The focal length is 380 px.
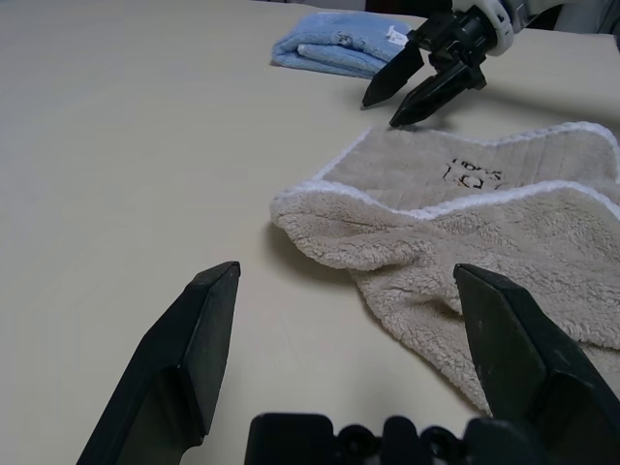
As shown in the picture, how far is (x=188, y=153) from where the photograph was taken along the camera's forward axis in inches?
13.69

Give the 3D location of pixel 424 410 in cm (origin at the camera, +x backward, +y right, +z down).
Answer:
(-18.4, 5.6, 8.4)

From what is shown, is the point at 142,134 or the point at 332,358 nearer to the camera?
the point at 332,358

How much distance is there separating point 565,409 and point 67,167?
0.38 meters

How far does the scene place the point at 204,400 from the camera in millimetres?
84

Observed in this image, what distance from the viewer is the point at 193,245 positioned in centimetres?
25.9

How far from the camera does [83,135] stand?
37.4 cm

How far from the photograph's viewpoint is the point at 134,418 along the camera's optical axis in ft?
0.21

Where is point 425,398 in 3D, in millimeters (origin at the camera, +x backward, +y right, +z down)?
(-188, 58, 80)

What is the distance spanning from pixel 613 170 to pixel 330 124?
244 mm

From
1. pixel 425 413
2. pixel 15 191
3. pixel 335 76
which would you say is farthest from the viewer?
pixel 335 76

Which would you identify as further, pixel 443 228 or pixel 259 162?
pixel 259 162

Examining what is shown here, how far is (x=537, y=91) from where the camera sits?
450 mm

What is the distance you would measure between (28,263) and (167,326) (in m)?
0.23

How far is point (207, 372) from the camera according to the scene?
0.09 metres

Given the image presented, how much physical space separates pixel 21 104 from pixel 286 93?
0.30m

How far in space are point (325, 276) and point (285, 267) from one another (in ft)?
0.09

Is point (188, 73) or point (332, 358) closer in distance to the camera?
point (332, 358)

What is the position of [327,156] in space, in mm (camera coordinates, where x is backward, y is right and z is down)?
(-338, 17, -71)

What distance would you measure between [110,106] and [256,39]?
0.27m

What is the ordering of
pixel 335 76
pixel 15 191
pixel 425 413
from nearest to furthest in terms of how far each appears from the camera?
pixel 425 413
pixel 15 191
pixel 335 76

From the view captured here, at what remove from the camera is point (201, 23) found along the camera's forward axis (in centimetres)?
64.5

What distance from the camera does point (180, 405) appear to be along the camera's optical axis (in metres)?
0.08
